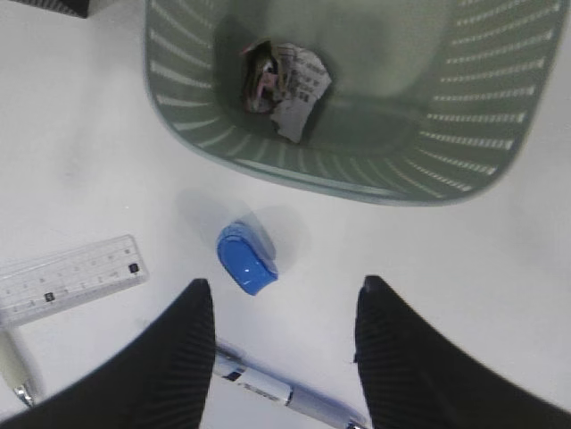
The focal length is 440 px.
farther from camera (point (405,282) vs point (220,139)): point (405,282)
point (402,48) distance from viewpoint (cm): 25
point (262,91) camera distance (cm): 23
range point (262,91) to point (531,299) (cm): 21
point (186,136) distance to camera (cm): 17
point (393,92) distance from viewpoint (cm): 25
